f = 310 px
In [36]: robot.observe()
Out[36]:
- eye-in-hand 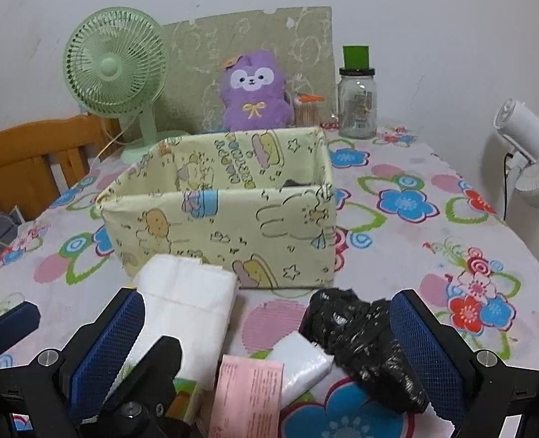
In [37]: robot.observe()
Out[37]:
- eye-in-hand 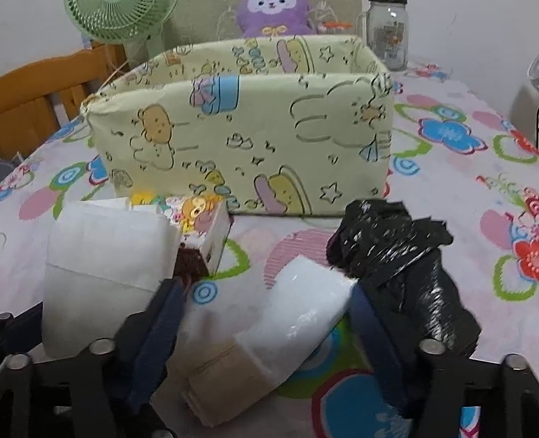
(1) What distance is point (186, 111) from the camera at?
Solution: 0.160 metres.
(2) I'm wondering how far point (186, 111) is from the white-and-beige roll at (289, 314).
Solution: 0.118 metres.
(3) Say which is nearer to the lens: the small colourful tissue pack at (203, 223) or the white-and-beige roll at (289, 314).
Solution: The white-and-beige roll.
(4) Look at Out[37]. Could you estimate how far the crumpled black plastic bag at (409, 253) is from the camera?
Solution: 0.132 metres.
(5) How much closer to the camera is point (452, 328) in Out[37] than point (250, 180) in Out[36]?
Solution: 0.256 metres.
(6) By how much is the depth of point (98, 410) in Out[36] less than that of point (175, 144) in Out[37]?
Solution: 0.108 metres.
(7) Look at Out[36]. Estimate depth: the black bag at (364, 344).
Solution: 0.172 metres.
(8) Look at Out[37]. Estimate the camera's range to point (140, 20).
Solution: 0.398 metres.
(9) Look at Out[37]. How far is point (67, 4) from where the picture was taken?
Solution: 0.349 metres.
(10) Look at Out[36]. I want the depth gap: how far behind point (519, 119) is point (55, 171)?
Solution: 0.290 metres.
